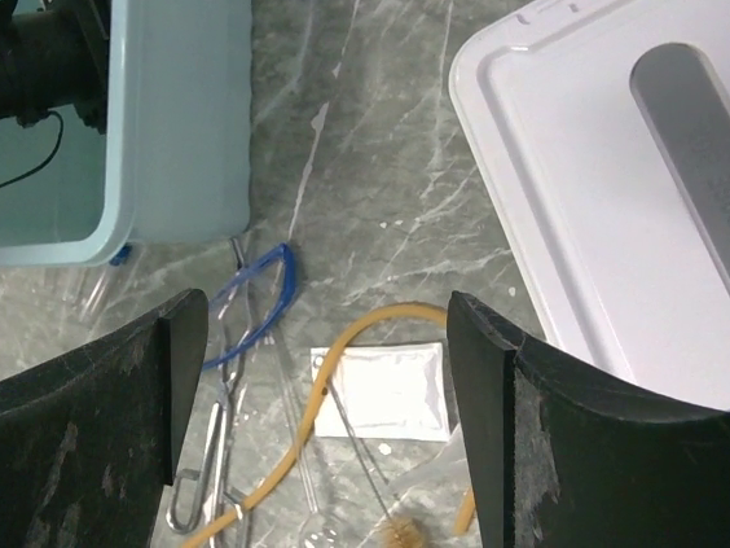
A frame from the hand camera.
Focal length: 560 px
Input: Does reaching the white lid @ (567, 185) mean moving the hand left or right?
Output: For the white lid @ (567, 185), it's right.
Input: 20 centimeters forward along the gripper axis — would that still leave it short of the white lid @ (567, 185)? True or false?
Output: False.
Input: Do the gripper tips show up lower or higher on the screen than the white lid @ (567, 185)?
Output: The gripper tips are lower in the photo.
